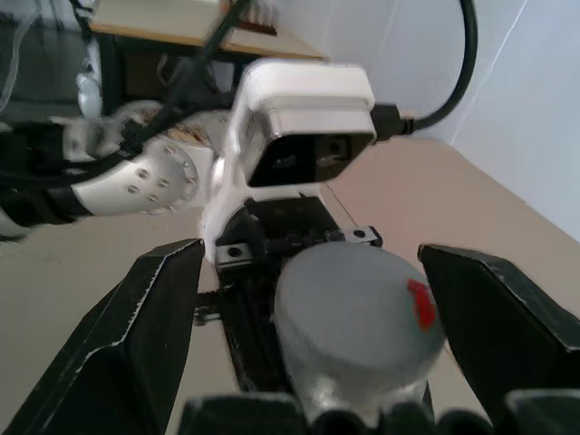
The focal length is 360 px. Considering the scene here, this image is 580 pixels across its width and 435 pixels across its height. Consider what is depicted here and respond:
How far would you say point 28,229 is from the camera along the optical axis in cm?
23.5

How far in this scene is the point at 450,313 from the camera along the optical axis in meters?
0.09

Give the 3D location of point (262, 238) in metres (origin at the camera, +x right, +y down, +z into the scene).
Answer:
(-0.009, 0.009, 0.140)

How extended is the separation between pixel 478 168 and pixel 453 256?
79.4 cm

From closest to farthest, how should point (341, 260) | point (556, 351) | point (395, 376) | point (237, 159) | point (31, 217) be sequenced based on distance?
point (556, 351)
point (395, 376)
point (341, 260)
point (237, 159)
point (31, 217)

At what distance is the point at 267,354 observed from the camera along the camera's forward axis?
11.5 centimetres

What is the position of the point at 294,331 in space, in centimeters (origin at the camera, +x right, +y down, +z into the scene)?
(0.2, 2.9, 9.0)

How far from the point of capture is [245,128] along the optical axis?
127 millimetres

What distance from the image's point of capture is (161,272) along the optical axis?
0.07m

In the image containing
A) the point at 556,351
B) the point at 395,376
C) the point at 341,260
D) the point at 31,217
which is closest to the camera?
the point at 556,351

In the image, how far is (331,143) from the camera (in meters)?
0.12

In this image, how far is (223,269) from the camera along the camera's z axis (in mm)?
136

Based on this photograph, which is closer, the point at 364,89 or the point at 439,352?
the point at 439,352

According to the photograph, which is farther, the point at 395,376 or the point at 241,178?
the point at 241,178

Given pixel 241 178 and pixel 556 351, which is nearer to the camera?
pixel 556 351

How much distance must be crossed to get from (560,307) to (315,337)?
0.05 meters

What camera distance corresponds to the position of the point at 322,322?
0.09 meters

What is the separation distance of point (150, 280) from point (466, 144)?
33.61 inches

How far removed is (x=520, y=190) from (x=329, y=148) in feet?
2.34

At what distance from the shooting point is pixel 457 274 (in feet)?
0.27

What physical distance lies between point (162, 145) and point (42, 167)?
7.1 cm

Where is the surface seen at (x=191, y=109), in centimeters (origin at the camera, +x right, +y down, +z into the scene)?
(-3.7, -4.3, 14.3)

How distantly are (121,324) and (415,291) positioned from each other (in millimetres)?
77
